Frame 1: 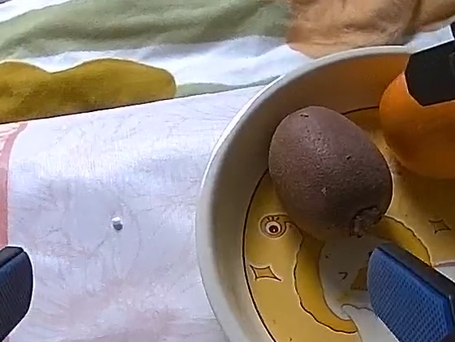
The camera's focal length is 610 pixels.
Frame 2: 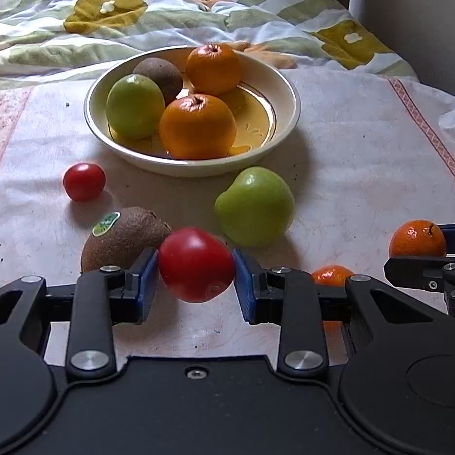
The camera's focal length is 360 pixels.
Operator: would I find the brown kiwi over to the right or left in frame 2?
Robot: Left.
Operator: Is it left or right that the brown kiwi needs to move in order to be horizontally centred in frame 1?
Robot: Left.
